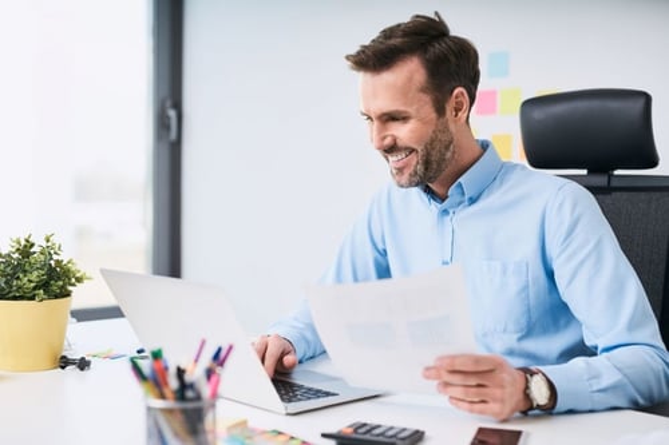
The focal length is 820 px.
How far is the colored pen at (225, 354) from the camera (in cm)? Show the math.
Edges: (232, 343), (218, 367)
True span parallel to the image plane ≈ 2.8 cm
Apparent span = √((232 − 218)² + (367 − 343)²) = 28 px
Distance = focal length × true span ÷ apparent span = 820 × 2.8 ÷ 28 = 82.0 cm
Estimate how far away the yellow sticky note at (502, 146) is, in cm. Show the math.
Edges: (503, 133), (503, 159)
True span parallel to the image plane ≈ 7.9 cm
Apparent span = 159 − 133 = 26 px
Distance = focal length × true span ÷ apparent span = 820 × 7.9 ÷ 26 = 249.2 cm
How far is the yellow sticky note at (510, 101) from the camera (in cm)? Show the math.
Edges: (510, 87), (510, 115)
True span parallel to the image plane ≈ 8.3 cm
Apparent span = 115 − 87 = 28 px
Distance = focal length × true span ÷ apparent span = 820 × 8.3 ÷ 28 = 243.1 cm
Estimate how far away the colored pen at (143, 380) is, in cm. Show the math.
Edges: (129, 358), (159, 399)
True span parallel to the image plane ≈ 4.8 cm
Apparent span = √((159 − 129)² + (399 − 358)²) = 51 px
Distance = focal length × true span ÷ apparent span = 820 × 4.8 ÷ 51 = 77.2 cm
